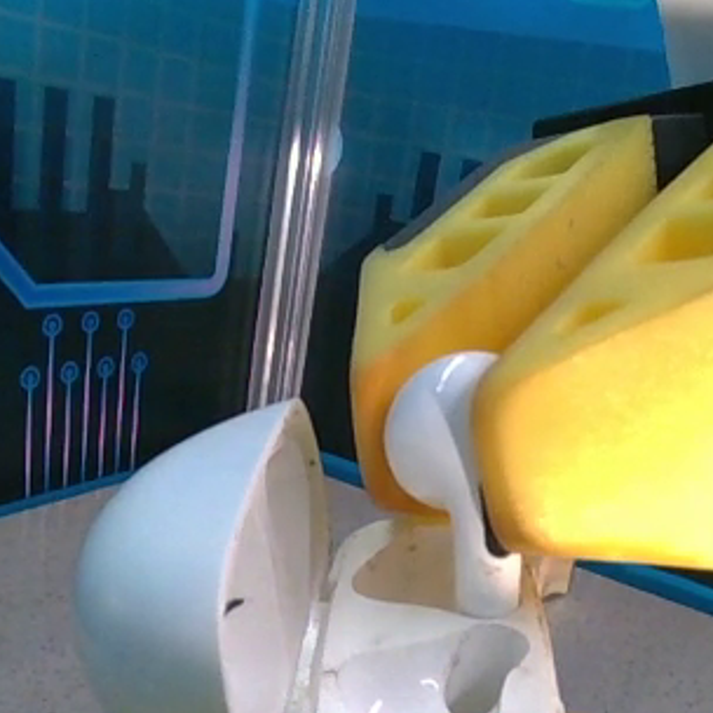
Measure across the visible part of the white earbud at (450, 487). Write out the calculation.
Real span ≈ 2.2 cm
Edge pixels: (436, 363), (465, 612)
Span in pixels = √((465 - 436)² + (612 - 363)²) = 251 px
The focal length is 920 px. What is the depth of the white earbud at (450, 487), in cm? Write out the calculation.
Distance = focal length · real span / span in pixels = 920 · 2.2 / 251 = 8.1 cm
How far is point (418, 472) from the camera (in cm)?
8.1
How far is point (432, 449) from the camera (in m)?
0.079
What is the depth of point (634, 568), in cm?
77.6
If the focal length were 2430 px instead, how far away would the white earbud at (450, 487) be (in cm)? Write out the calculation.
Distance = focal length · real span / span in pixels = 2430 · 2.2 / 251 = 21.3 cm
